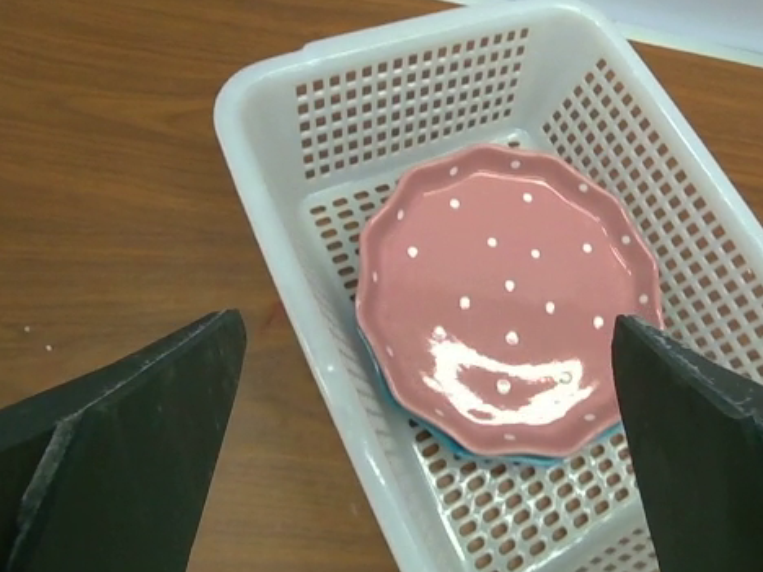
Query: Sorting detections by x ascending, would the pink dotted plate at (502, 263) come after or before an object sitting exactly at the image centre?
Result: after
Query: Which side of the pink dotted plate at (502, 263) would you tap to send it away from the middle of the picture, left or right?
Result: left
